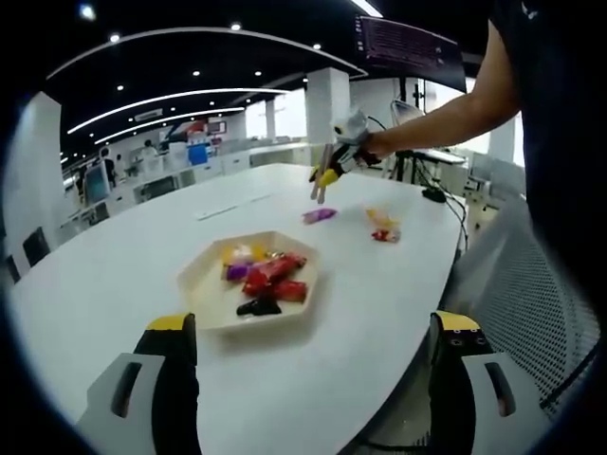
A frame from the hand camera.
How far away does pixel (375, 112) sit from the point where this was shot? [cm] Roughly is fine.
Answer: 416 cm
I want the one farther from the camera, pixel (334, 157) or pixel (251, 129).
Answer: pixel (251, 129)
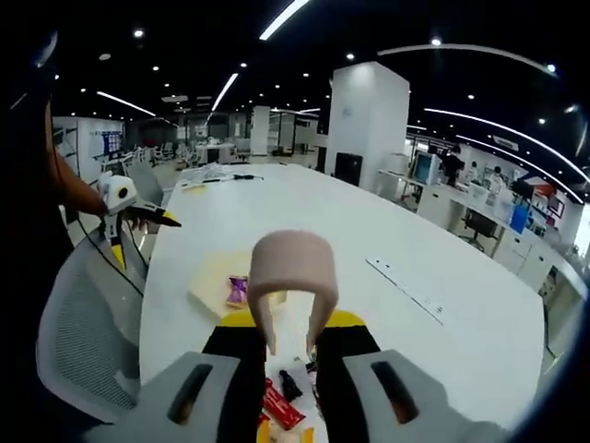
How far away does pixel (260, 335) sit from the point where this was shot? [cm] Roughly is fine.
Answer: 8 cm
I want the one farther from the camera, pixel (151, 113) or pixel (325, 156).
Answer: pixel (151, 113)
